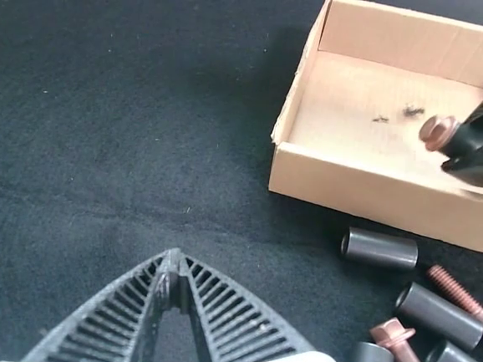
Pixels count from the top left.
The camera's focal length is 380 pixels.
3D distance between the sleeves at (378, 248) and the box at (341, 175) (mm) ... 41
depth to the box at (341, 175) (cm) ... 19
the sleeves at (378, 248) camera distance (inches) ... 7
